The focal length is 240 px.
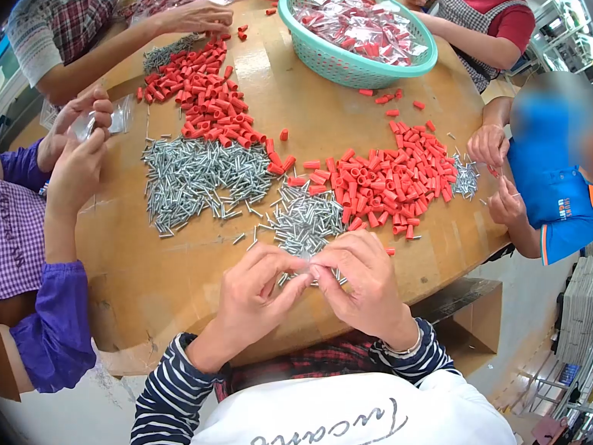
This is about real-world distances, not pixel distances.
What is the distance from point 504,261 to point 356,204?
163.9 cm

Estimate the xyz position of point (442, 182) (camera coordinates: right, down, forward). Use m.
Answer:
(0.252, -0.070, 0.350)

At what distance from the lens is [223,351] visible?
0.218 meters

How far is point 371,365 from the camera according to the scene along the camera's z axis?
324 millimetres

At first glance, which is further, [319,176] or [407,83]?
[407,83]

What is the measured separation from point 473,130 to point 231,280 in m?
0.560

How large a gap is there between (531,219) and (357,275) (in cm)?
56.0

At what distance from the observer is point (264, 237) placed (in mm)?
307

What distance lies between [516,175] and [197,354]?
742 mm

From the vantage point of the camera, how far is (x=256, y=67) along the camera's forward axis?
13.08 inches

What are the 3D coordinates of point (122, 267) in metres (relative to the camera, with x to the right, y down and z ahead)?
(-0.257, 0.066, 0.274)

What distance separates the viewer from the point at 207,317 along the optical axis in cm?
28.1

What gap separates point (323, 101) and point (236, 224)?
23.4 cm

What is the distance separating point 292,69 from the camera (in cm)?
34.3

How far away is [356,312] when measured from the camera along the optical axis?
0.705ft

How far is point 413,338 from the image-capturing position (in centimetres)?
23.9

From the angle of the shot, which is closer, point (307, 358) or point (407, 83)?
point (307, 358)

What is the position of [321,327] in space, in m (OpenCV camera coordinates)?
(0.034, 0.146, 0.304)

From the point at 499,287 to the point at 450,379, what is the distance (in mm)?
745

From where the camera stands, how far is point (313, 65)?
317mm
